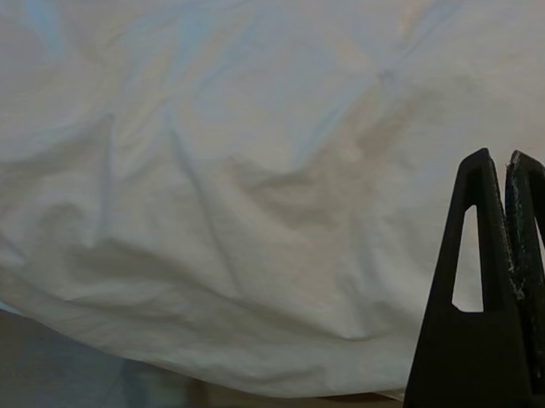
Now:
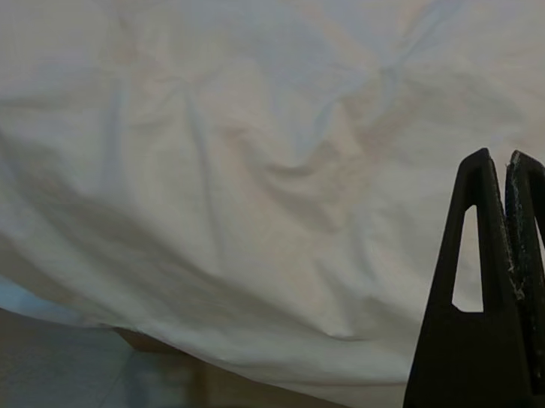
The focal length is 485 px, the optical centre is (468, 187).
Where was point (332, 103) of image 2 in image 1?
[332, 106]
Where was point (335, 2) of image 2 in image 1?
[334, 5]
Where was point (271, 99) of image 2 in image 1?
[271, 103]
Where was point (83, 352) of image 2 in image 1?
[84, 354]
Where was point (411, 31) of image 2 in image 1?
[411, 34]
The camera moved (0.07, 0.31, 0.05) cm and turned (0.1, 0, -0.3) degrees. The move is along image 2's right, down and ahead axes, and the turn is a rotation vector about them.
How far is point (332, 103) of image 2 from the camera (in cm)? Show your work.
In image 1: (332, 106)
Lens distortion: small
Corrected for the turn = (332, 106) rotated by (-0.1, 0, 0.3) degrees = (332, 106)
Shift in y = 106 - 103 = 3 px, too small to triangulate
Depth ≈ 43.3 cm
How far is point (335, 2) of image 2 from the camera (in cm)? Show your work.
In image 1: (334, 5)
Lens distortion: small
Corrected for the turn = (334, 5) rotated by (-0.1, 0, 0.3) degrees = (335, 5)
Shift in y = 5 - 2 = 3 px, too small to triangulate
Depth ≈ 51.8 cm
